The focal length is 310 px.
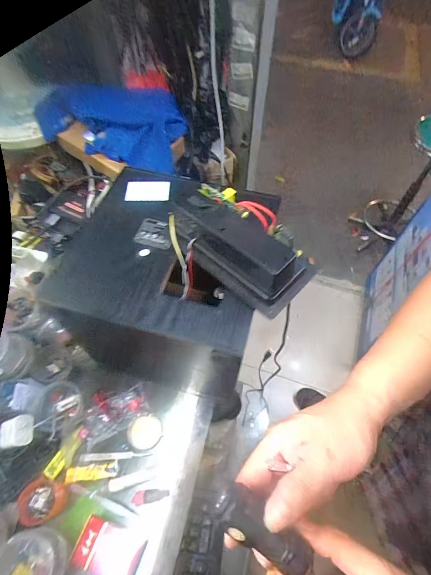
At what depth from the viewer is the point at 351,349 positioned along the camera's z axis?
157.2 centimetres

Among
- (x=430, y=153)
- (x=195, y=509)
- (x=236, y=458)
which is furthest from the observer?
(x=430, y=153)

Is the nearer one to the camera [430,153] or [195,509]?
[195,509]

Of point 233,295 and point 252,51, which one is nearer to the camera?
point 233,295

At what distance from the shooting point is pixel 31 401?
531 mm

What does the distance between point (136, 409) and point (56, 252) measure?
418mm

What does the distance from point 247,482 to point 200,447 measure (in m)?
0.30

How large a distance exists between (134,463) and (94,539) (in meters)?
0.10

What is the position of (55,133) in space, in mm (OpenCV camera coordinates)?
(-415, -400, 798)

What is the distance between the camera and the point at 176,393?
22.69 inches

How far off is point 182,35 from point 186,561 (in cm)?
105.6

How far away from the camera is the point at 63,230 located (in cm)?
74.9

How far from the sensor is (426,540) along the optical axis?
40.6cm

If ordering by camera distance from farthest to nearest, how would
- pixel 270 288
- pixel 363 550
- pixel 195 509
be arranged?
pixel 195 509 > pixel 270 288 > pixel 363 550

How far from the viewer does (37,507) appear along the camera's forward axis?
454 mm

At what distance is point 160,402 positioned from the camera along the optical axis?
0.56 meters

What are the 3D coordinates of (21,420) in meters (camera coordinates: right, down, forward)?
(-0.303, 0.208, 0.482)

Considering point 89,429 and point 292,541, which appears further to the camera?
point 89,429

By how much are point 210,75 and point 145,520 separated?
3.118 feet

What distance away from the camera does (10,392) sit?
517 mm

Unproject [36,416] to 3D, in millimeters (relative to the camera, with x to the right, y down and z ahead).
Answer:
(-305, 220, 527)

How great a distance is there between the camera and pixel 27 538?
1.309ft

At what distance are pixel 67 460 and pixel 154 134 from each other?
2.360 feet
